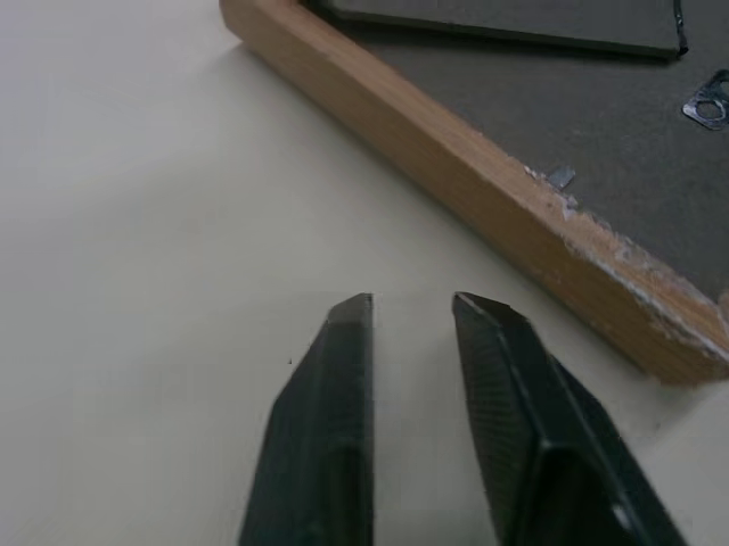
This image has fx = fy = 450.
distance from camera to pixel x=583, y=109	126 mm.
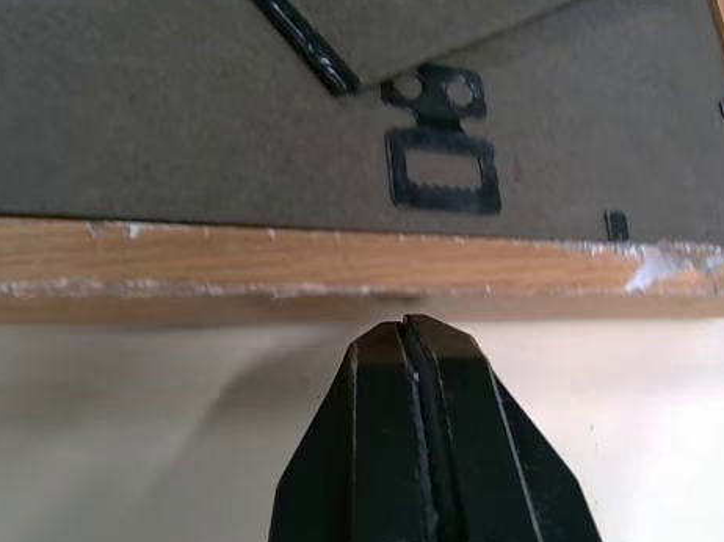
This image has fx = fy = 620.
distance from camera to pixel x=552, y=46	127 mm.
